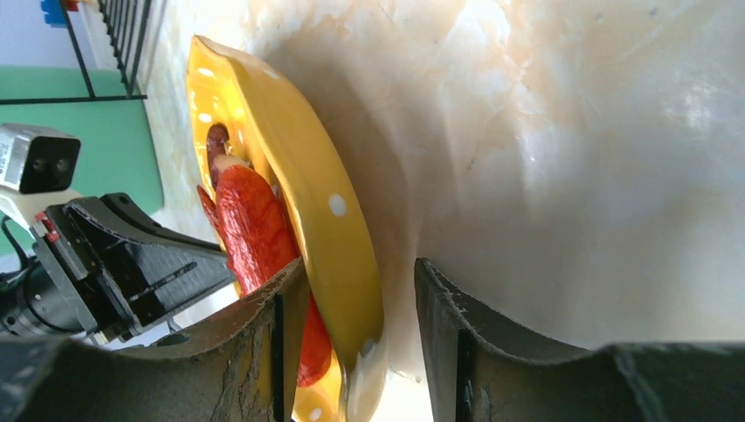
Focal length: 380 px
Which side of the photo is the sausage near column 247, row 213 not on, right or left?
right
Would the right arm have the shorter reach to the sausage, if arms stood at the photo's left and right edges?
no
